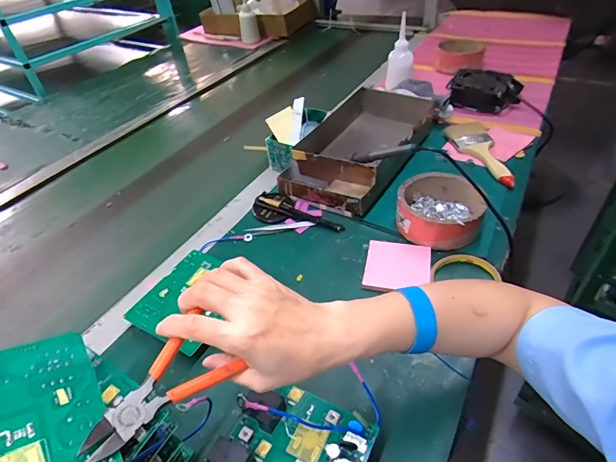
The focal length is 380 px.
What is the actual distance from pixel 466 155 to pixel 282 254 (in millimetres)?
413

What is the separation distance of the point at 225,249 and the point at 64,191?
0.400 meters

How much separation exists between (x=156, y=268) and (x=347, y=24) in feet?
3.831

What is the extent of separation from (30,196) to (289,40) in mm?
956

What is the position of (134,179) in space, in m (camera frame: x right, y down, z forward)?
(-0.351, -0.104, 0.778)

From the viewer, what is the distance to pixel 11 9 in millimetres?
1622

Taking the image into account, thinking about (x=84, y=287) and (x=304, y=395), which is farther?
(x=84, y=287)

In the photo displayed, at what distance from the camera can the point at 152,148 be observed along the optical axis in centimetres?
84.8

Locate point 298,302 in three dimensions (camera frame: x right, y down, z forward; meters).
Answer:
(-0.007, 0.054, 0.287)

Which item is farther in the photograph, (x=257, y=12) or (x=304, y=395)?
(x=257, y=12)

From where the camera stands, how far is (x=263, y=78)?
4.355 feet

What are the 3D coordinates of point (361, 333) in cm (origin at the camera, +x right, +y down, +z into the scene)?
(4.0, 7.6, 28.2)

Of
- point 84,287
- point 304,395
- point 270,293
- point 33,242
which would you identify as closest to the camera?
point 270,293

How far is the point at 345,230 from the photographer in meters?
0.588

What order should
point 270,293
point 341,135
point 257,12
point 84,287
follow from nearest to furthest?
point 270,293 → point 84,287 → point 341,135 → point 257,12

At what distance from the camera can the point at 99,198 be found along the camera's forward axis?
0.739 m

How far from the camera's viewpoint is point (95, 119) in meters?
0.962

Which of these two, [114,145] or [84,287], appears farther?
[114,145]

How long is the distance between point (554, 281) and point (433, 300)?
132.8 cm

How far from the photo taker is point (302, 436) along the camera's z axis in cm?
33.2

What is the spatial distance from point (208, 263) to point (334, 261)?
177 mm

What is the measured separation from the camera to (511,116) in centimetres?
84.3

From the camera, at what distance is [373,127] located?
0.754m
